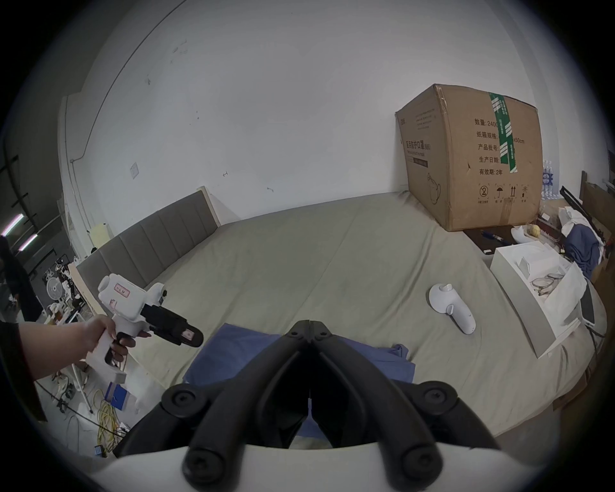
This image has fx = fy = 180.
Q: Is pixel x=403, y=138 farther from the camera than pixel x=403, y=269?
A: yes
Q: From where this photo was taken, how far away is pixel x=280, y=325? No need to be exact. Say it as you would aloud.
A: thirty-eight centimetres
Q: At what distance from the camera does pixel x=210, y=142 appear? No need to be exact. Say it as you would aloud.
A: one hundred fourteen centimetres
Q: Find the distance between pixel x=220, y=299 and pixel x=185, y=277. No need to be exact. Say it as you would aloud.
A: thirty-eight centimetres
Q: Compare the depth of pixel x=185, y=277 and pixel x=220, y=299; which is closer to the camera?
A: pixel x=220, y=299
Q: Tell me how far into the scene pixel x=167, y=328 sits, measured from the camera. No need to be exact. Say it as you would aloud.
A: twenty-four centimetres
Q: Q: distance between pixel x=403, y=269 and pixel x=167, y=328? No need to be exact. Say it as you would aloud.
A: fifty-four centimetres
